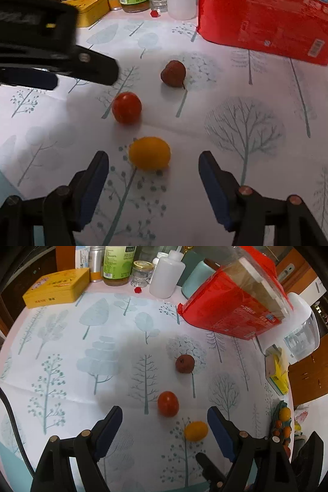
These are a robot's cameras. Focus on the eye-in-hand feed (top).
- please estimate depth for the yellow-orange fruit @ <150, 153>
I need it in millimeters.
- 151 mm
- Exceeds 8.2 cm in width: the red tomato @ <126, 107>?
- no
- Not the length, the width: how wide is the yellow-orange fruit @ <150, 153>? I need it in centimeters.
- 3.8 cm
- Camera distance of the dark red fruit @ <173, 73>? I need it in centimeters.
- 21.6 cm
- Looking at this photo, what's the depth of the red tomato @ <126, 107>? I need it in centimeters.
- 18.7 cm
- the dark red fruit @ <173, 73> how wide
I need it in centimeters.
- 3.0 cm
